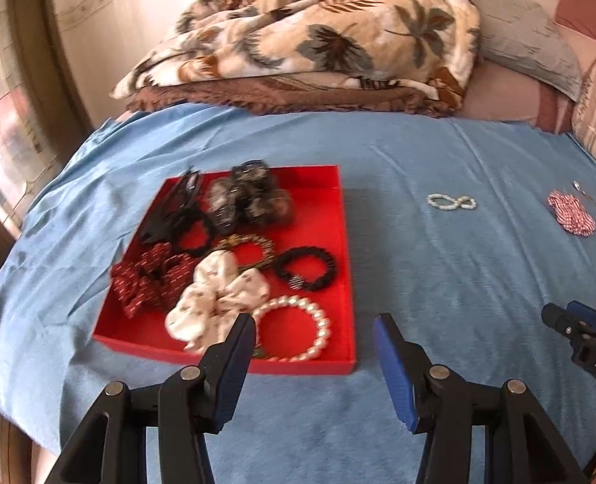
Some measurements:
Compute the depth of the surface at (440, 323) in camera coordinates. 21.5 cm
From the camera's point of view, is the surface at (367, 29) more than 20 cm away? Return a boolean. true
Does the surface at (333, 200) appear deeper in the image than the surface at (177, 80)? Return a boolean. false
